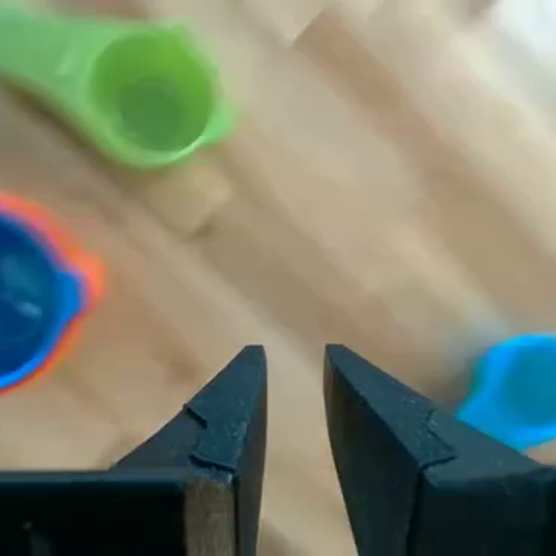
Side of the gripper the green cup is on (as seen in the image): left
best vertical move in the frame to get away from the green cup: down
